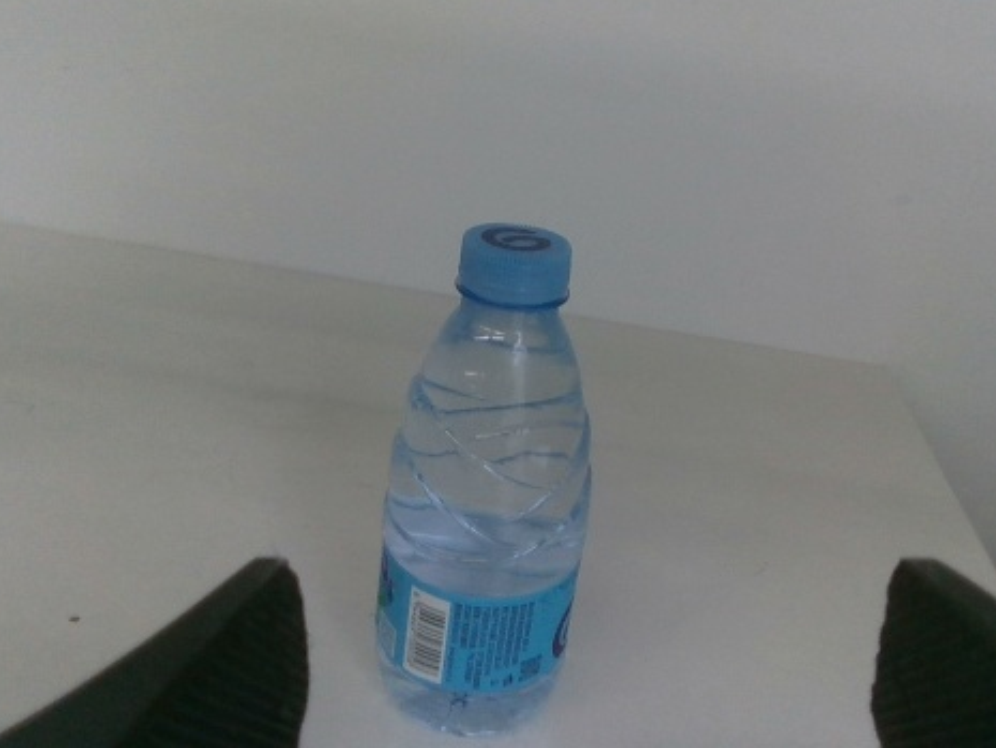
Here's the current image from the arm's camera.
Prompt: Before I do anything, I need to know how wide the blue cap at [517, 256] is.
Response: The span of the blue cap at [517, 256] from edge to edge is 3.0 cm.

